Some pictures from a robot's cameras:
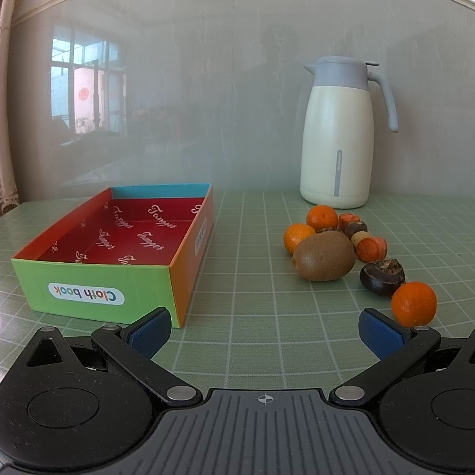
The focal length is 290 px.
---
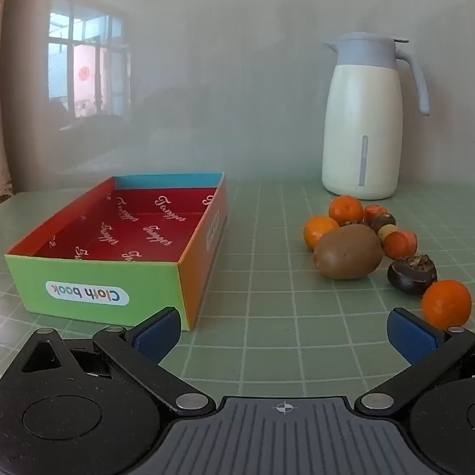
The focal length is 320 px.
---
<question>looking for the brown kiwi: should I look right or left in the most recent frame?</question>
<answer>right</answer>
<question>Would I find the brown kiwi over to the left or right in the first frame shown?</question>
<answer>right</answer>
